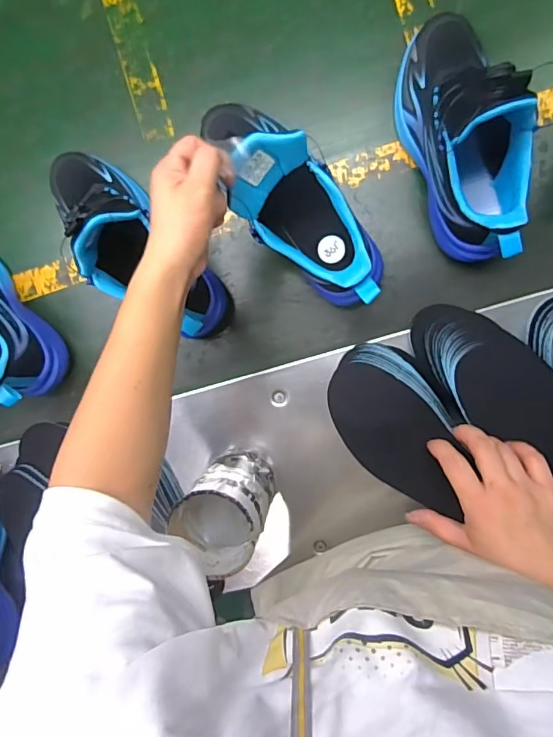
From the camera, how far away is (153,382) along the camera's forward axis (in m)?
0.335

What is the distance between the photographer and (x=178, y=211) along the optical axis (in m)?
0.339

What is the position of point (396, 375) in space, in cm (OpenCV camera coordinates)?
(10.1, 0.6, 40.1)

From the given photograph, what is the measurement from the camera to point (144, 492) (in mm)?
328

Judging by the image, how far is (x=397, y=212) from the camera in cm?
50.3

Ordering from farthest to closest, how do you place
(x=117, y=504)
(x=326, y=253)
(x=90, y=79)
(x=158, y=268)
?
(x=90, y=79)
(x=326, y=253)
(x=158, y=268)
(x=117, y=504)

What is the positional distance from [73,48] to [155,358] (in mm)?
436

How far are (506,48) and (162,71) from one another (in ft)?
1.188

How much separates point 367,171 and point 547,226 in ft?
0.657

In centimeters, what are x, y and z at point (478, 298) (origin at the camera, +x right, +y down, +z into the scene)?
(21.3, -7.4, 50.1)

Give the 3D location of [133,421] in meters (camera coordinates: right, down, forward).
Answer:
(-0.098, 0.036, 0.323)

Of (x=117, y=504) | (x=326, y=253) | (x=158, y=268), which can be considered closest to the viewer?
(x=117, y=504)

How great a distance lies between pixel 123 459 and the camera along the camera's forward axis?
0.317 m

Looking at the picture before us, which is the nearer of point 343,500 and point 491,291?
point 491,291

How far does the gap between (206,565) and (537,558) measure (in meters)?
0.276

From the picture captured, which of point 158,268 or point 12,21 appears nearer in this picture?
point 158,268

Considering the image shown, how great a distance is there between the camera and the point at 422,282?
0.505 m

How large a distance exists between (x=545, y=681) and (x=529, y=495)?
144mm

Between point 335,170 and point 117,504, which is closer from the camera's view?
point 117,504

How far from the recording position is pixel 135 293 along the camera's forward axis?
1.115 ft

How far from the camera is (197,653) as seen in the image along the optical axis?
23.7 centimetres

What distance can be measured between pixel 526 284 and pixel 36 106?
587 mm

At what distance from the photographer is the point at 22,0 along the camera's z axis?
0.544 meters
